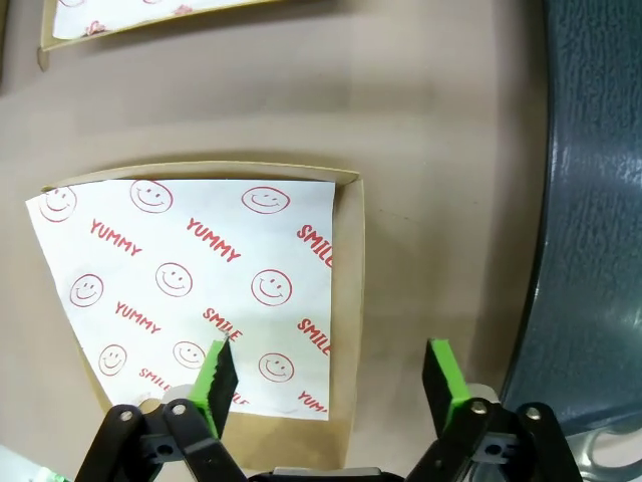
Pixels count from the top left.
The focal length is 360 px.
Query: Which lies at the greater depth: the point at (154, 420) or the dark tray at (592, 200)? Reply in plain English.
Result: The dark tray at (592, 200) is further away.
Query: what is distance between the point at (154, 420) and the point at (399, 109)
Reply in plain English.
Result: About 0.136 m apart.
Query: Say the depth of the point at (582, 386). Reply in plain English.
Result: Close to 0.161 m.
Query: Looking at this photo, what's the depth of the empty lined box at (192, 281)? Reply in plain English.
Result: Depth: 0.157 m.
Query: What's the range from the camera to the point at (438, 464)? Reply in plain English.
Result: It's about 0.071 m away.
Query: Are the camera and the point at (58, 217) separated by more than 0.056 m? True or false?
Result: True.
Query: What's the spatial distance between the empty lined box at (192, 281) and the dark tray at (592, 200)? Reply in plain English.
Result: approx 0.184 m
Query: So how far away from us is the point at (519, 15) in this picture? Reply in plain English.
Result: I'd estimate 0.112 m.
